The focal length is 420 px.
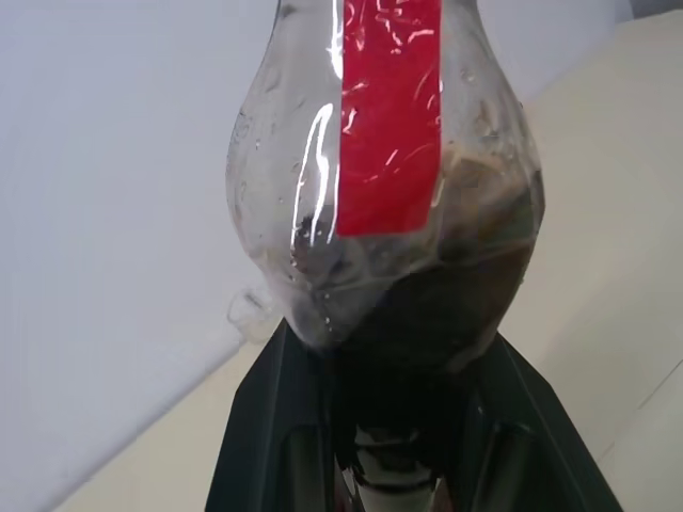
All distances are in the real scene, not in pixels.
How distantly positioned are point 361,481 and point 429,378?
0.027 m

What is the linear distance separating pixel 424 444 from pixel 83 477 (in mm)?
570

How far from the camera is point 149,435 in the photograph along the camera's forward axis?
19.44 inches

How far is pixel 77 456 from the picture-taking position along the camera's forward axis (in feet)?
1.575

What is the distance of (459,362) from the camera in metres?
0.065

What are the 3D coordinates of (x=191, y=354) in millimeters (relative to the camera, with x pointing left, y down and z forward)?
(183, 118, 514)

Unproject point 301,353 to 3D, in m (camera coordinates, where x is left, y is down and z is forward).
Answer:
(0.007, 0.016, 0.069)

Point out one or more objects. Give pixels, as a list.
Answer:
- drink (437, 310)

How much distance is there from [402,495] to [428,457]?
1.1cm

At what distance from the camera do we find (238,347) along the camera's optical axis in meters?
0.536

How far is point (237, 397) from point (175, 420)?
493 mm

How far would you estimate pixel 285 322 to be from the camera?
77mm

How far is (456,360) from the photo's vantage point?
2.52 inches

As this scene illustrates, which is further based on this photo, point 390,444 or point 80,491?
point 80,491

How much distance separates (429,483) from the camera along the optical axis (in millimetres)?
75

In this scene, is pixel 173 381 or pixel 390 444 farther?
pixel 173 381

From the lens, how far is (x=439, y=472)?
0.074m
